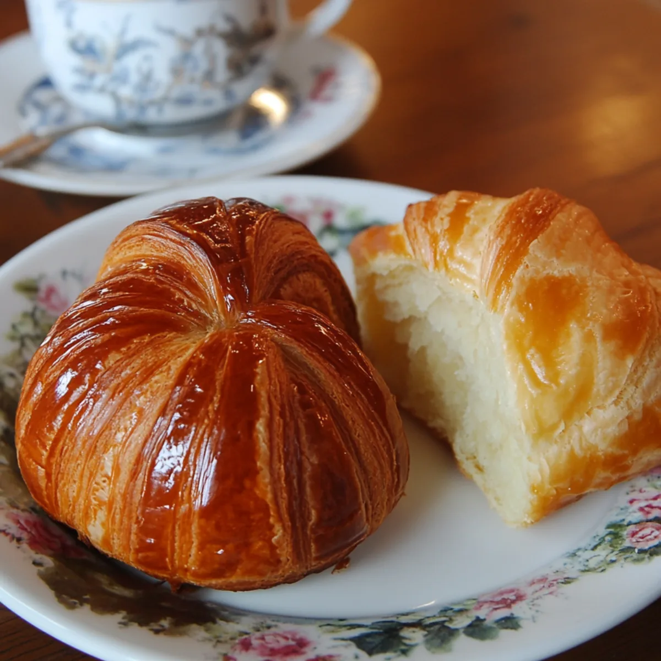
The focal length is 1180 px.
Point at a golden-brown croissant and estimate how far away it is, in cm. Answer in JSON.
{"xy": [211, 404], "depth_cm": 25.8}
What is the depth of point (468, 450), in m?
0.31
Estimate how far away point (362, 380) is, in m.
0.28
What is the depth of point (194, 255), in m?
0.29
